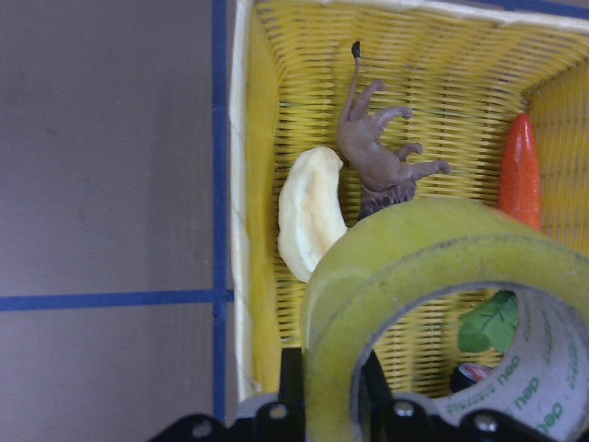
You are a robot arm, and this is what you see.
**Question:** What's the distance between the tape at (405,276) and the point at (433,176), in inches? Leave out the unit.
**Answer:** 9.1

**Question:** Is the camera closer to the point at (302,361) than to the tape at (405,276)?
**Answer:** No

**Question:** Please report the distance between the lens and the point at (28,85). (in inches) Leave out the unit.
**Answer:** 10.4

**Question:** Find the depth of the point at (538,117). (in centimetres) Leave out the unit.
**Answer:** 33.2

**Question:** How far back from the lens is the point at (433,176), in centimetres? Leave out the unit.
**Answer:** 33.1

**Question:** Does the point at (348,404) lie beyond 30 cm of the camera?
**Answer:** No

